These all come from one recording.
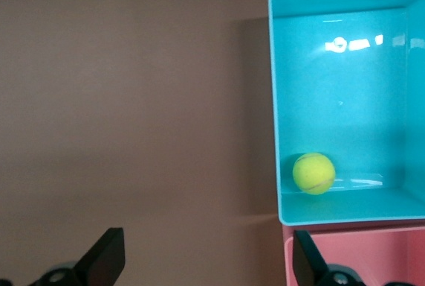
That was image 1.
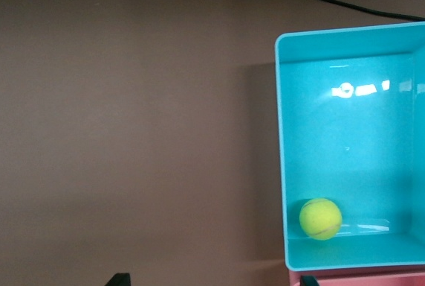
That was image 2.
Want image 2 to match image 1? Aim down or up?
down
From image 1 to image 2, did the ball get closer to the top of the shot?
no
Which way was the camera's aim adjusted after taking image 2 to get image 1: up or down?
down
